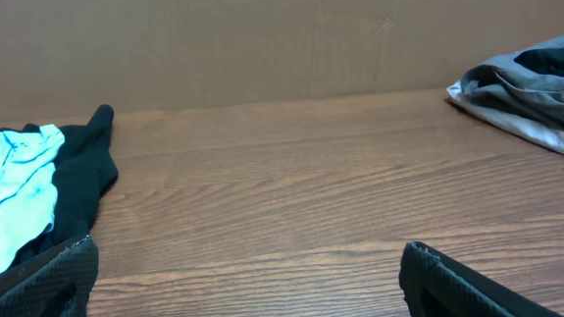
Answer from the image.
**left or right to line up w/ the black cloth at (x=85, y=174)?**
Left.

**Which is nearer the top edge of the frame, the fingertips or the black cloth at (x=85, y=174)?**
The black cloth at (x=85, y=174).

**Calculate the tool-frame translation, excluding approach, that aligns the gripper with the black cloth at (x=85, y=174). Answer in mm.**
Left 193 millimetres; down 125 millimetres.

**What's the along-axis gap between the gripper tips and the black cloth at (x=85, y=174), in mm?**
Approximately 244 millimetres.

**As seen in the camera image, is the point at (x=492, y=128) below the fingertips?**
No.

